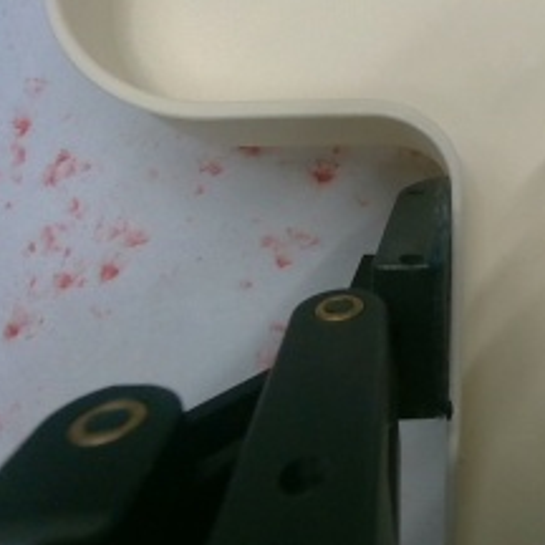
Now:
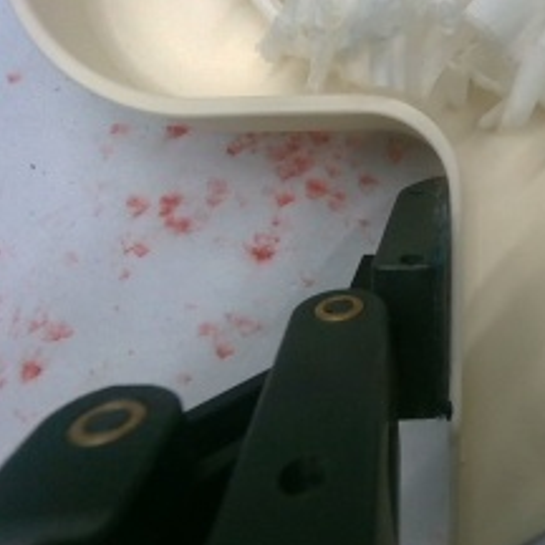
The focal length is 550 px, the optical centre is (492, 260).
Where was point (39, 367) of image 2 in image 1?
[115, 270]
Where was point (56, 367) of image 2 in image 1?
[130, 270]
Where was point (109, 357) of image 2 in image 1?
[179, 263]
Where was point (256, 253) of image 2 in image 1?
[317, 177]
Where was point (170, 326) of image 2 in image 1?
[235, 238]
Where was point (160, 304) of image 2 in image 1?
[228, 218]
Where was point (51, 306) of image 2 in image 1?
[131, 216]
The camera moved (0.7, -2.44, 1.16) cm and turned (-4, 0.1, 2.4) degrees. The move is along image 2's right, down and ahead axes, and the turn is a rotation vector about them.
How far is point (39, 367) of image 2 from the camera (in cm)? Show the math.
Match in image 1: (115, 270)
Lens distortion: too large to triangulate
Depth by eye ~ 11.0 cm
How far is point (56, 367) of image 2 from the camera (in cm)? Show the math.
Match in image 1: (130, 270)
Lens distortion: small
Without the rotation = (130, 270) rotated by (4, -0.1, -2.4) degrees = (128, 247)
Shift in y = 247 - 367 = -120 px
Pixels from centre = 247 - 260 = -13 px
Depth = (focal length * move down - pixels from centre * move ahead) / shift = (550 * (-2.44) - (-13) * 1.16) / (-120) = (-1342 - (-15.08)) / (-120) = -1326.92 / (-120) = 11.1 cm
